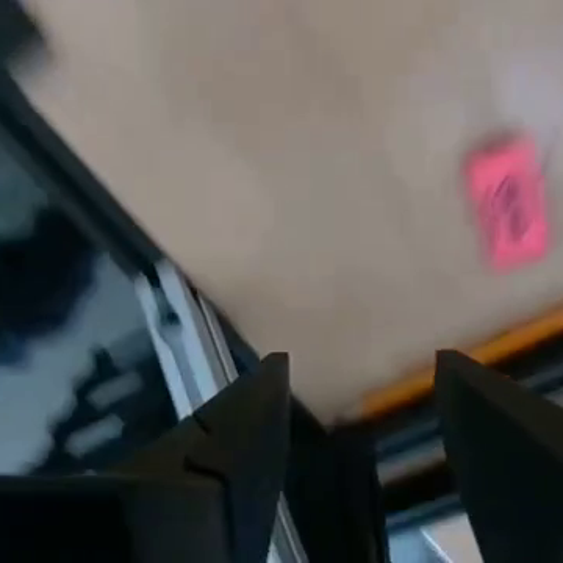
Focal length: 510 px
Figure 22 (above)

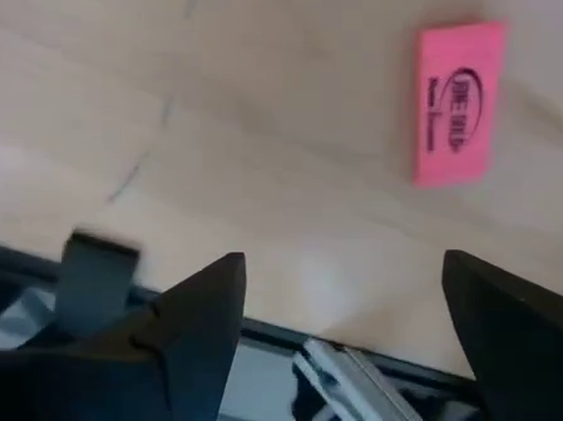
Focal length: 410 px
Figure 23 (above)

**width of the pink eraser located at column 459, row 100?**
It measures about 0.9 in.

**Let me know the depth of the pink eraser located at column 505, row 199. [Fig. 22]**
Close to 7.1 in.

